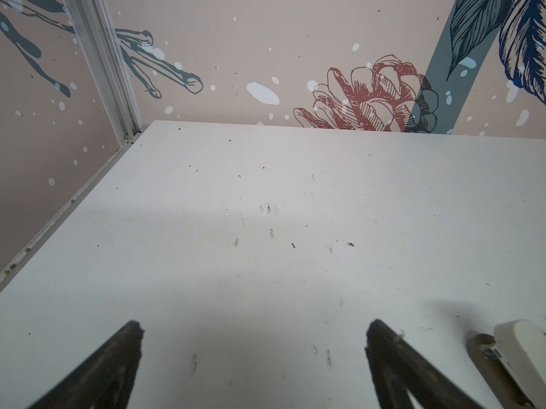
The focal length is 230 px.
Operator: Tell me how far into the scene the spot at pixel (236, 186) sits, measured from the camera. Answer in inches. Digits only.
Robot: 12.1
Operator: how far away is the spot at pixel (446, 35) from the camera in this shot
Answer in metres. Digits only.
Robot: 0.385
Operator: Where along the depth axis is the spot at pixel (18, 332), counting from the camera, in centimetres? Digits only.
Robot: 16.5
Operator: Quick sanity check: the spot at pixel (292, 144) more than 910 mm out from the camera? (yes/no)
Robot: No.
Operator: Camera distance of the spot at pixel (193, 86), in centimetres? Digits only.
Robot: 41.3
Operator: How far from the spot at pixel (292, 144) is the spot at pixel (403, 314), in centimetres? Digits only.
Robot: 27.4
